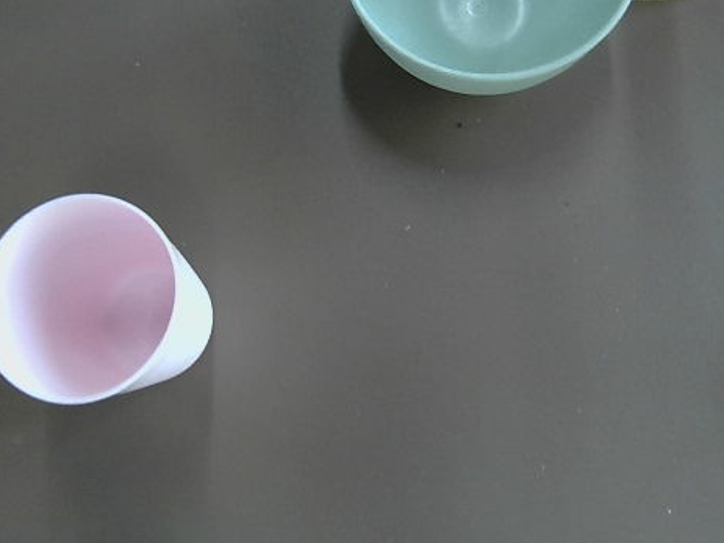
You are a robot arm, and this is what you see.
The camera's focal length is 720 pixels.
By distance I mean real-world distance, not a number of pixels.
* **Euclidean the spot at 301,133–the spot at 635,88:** 17 centimeters
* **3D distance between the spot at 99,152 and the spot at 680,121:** 29 centimeters
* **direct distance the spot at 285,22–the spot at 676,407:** 27 centimeters
